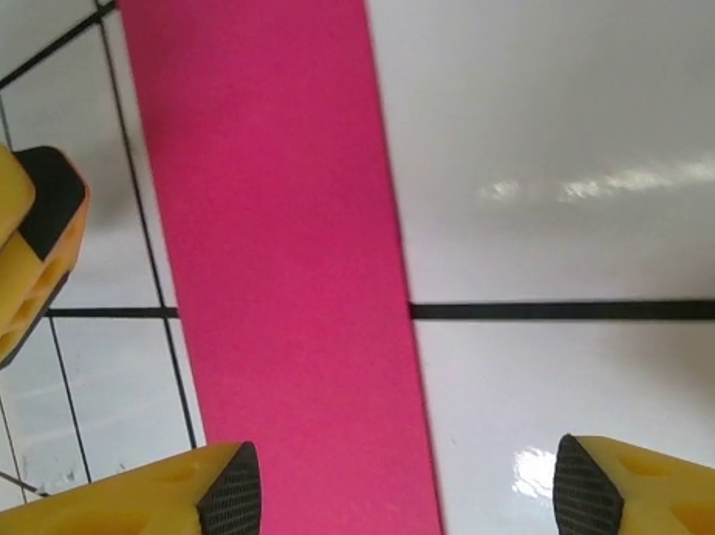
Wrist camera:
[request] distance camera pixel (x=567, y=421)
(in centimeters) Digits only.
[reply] 12
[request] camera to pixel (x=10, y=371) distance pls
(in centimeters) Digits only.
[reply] 33
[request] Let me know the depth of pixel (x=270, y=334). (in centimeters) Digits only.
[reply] 17
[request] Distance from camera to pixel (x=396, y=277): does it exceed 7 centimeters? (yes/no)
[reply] yes
